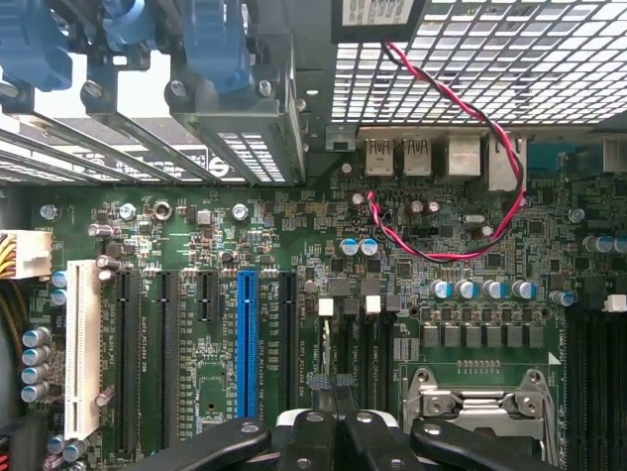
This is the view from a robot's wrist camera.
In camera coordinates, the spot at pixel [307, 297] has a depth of 0.199 m.
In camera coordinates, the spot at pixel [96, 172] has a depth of 0.171 m.
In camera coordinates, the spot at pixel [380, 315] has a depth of 0.194 m.
